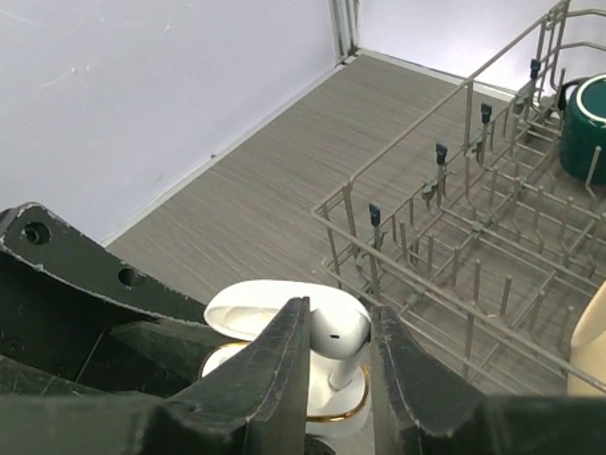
How far away does the white earbuds near <343, 333> sit from the point where this was shot?
A. 15.0 centimeters B. 7.2 centimeters
A

How far away does the case near <344, 402> sit from the point where this was shot?
A. 15.3 centimeters B. 8.2 centimeters
A

How far away does the spot at pixel <291, 359> sit from the point where this was shot?
A. 27.6 centimeters B. 10.6 centimeters C. 17.1 centimeters
B

How far away does the spot at pixel <181, 200> sit from the point where this was shot?
A. 7.2 centimeters B. 70.1 centimeters C. 15.3 centimeters D. 32.7 centimeters
B

How far away does the spot at pixel <604, 161> sit from the point where this was shot?
A. 83.6 centimeters B. 51.5 centimeters
B

How far away does the spot at pixel <532, 315> sit from the point where this was shot?
A. 93.5 centimeters B. 364.6 centimeters C. 47.3 centimeters D. 184.6 centimeters
C

From the viewpoint of this shot, is the spot at pixel <255, 327> under 30 centimeters away?
A. Yes B. No
A

